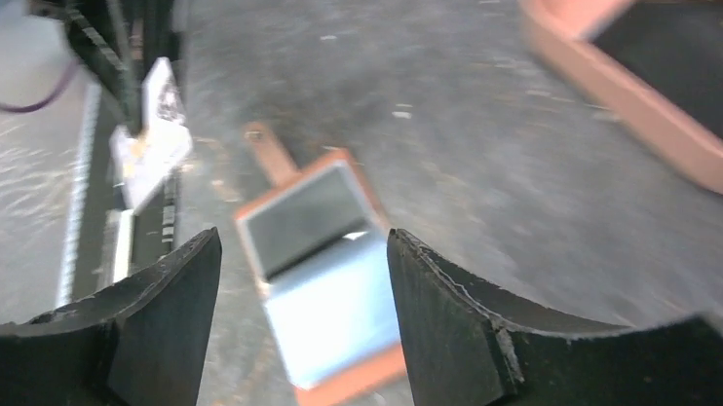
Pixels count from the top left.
**Estimate the left/right move needed to align the gripper with the black gold-edged VIP card at (661, 38).**
8.4 in right

**What's the approach distance from the fingertips to the black gold-edged VIP card at (661, 38)?**
5.8 in

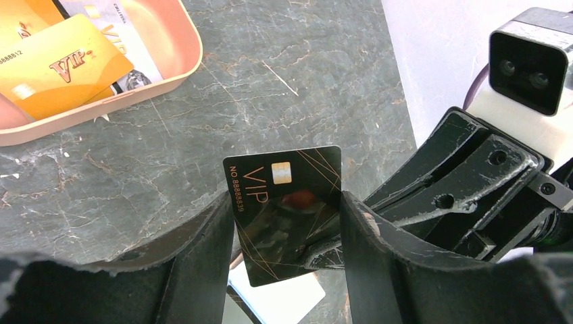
**Estimate the left/right move needed to align the gripper with the tray at (163, 25).**
4.7 in left

**What's the approach distance from the fingertips to the tray at (163, 25)?**
8.0 in

